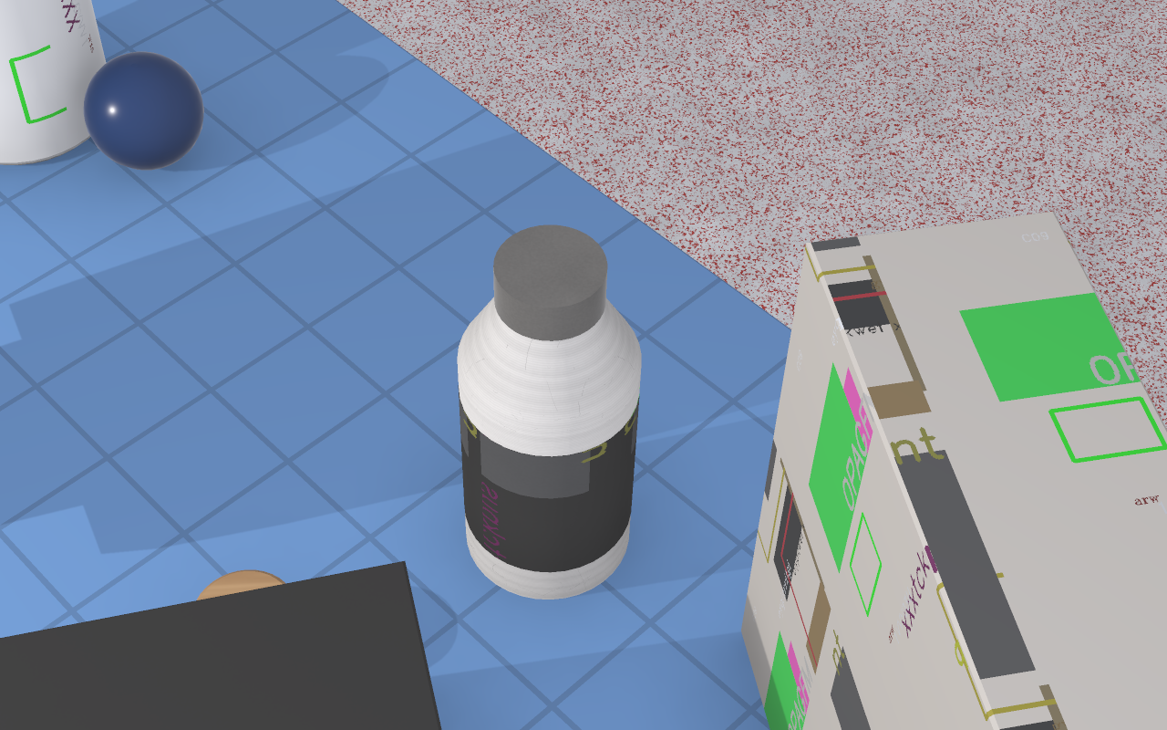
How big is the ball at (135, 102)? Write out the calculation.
True size ≈ 4.2 cm
Opposite edges: (101, 68), (186, 153)
Size in pixels = √((186 − 101)² + (153 − 68)²) = 120 px
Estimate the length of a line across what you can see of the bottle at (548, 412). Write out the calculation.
True size ≈ 5.0 cm
Opposite edges: (460, 407), (637, 417)
Size in pixels = √((637 − 460)² + (417 − 407)²) = 177 px
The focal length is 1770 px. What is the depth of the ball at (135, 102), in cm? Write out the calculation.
Depth = focal length × true size ÷ size in pixels = 1770 × 4.2 ÷ 120 = 62.0 cm
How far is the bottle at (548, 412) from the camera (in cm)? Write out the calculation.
Depth = focal length × true size ÷ size in pixels = 1770 × 5.0 ÷ 177 = 50.0 cm
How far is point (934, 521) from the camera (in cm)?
35.4
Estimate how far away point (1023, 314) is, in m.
0.391
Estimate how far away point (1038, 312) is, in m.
0.391
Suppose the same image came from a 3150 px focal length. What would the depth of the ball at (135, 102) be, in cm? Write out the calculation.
Depth = focal length × true size ÷ size in pixels = 3150 × 4.2 ÷ 120 = 110.2 cm
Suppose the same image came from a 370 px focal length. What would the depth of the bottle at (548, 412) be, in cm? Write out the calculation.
Depth = focal length × true size ÷ size in pixels = 370 × 5.0 ÷ 177 = 10.5 cm
